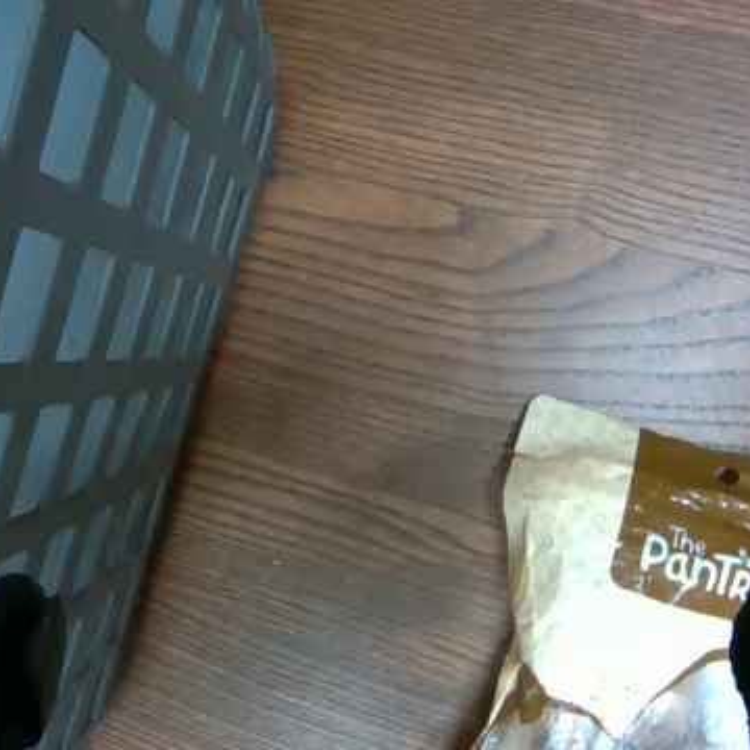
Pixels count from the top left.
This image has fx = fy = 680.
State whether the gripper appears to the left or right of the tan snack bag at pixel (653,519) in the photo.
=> left
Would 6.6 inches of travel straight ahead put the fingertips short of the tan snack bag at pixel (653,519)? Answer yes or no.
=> no
